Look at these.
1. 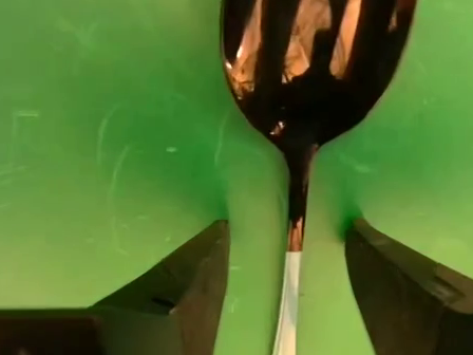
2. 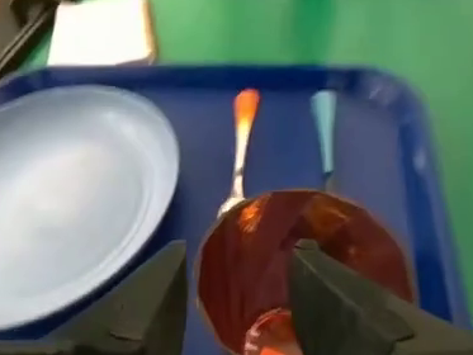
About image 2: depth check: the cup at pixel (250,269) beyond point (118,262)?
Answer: No.
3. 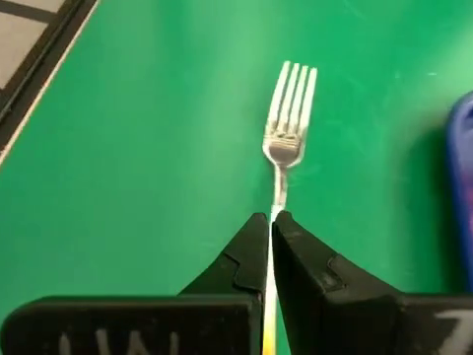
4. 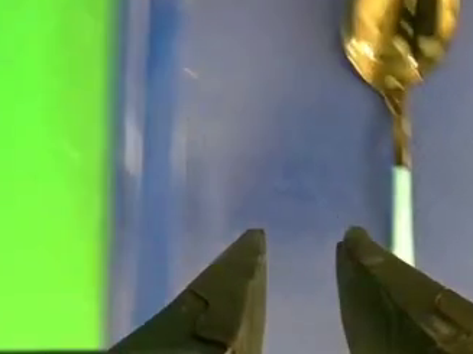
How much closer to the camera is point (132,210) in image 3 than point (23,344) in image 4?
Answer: 2.8 centimeters.
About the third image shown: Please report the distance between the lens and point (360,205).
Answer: 18.3 centimeters.
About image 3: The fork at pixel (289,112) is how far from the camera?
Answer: 20.3 centimeters.
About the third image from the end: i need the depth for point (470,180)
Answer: 36.6 centimeters.
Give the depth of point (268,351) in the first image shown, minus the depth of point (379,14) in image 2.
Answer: -43.0 centimeters.
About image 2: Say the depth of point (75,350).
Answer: 3.4 centimeters.
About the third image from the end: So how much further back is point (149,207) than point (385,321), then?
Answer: 27.7 centimeters.
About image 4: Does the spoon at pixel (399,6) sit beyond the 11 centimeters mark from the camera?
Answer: Yes.
